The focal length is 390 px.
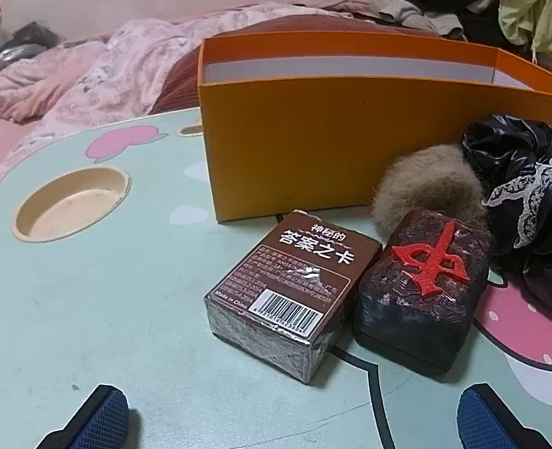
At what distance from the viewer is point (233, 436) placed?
0.101m

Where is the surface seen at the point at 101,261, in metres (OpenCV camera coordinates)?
(-0.081, 0.015, 0.167)

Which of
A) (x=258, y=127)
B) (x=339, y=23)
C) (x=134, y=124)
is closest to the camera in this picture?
(x=258, y=127)

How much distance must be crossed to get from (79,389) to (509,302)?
169 mm

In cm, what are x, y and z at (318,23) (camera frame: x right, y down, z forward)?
(4.2, -21.6, 37.6)

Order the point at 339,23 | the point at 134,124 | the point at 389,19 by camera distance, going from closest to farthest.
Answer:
the point at 134,124 < the point at 339,23 < the point at 389,19

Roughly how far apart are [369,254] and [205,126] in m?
0.079

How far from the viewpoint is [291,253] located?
13.5cm

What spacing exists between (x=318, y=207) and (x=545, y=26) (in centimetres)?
112.0

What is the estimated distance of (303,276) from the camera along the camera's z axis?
12.6 cm

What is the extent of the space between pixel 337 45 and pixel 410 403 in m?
0.233

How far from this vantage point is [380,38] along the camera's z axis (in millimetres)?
251

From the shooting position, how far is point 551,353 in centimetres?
11.6

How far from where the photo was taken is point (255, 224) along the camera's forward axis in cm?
18.2

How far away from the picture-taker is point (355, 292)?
12.4 centimetres

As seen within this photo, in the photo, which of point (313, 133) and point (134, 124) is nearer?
point (313, 133)

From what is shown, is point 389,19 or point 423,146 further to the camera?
point 389,19

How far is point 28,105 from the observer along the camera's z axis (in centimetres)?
79.7

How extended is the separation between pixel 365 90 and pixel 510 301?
0.105 m

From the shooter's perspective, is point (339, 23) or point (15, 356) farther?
point (339, 23)

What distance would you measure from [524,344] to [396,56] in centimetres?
22.0

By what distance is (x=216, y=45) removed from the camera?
24.3 centimetres

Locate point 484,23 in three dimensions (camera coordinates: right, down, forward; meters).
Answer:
(0.648, -0.675, 1.005)
